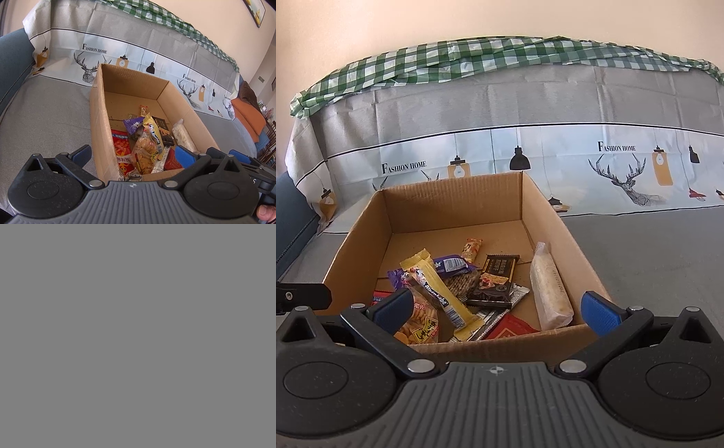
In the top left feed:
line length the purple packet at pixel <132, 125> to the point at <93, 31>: 506 mm.
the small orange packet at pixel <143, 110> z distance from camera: 435 mm.
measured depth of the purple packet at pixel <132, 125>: 296 mm.
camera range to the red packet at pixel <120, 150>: 278 mm.
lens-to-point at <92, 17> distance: 448 mm.
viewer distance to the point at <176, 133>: 395 mm.
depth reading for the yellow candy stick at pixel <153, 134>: 284 mm.
